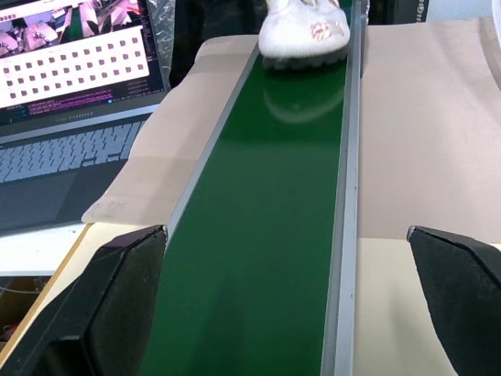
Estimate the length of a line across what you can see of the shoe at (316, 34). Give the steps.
Physical size ≈ 7.1 cm
Edge pixels: (259, 34), (349, 34)
Size in pixels = 349 − 259 = 90 px
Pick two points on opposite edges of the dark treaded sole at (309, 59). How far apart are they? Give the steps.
Physical size ≈ 6.7 cm
Edge pixels: (264, 66), (347, 54)
Size in pixels = √((347 − 264)² + (66 − 54)²) = 84 px
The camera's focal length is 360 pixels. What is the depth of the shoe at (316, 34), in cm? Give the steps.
Distance from the camera = focal length × physical size / size in pixels = 360 × 7.1 / 90 = 28.4 cm
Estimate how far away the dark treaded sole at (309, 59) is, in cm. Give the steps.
Distance from the camera = focal length × physical size / size in pixels = 360 × 6.7 / 84 = 28.7 cm
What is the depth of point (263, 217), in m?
0.168
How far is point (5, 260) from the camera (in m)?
0.414
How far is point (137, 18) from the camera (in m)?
0.568
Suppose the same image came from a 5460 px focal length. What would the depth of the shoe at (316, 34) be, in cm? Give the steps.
Distance from the camera = focal length × physical size / size in pixels = 5460 × 7.1 / 90 = 430.7 cm
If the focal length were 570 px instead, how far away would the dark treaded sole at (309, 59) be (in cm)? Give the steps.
Distance from the camera = focal length × physical size / size in pixels = 570 × 6.7 / 84 = 45.5 cm
